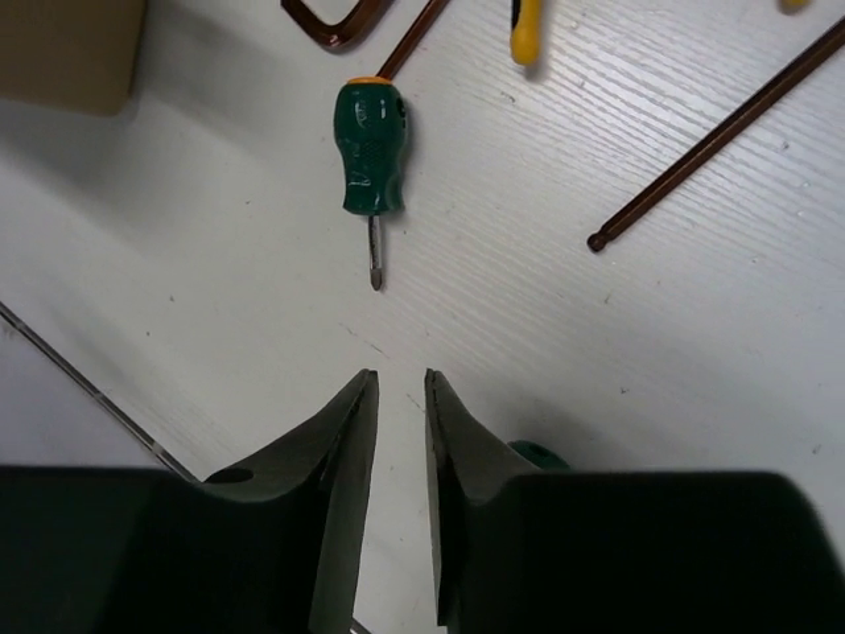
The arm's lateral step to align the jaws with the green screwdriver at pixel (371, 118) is 17 mm to the left.
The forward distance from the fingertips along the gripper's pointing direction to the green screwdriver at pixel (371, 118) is 134 mm.
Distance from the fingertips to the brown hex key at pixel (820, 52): 189 mm.
